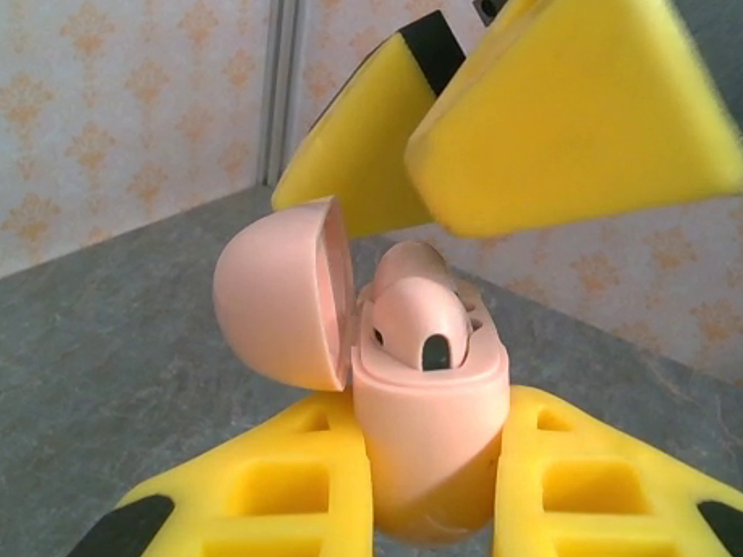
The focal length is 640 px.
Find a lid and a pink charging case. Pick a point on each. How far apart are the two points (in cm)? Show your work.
Lid: pixel (282, 280), depth: about 7.4 cm
Pink charging case: pixel (416, 340), depth: about 7.5 cm
Offset across the image: about 1.7 cm
Depth offset = 7.5 - 7.4 = 0.1 cm
Distance = sqrt(offset across the image^2 + depth offset^2) = sqrt(1.7^2 + 0.1^2) = 1.7 cm
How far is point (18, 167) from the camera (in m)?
0.612
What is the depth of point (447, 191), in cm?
8.3
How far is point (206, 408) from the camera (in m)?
0.498
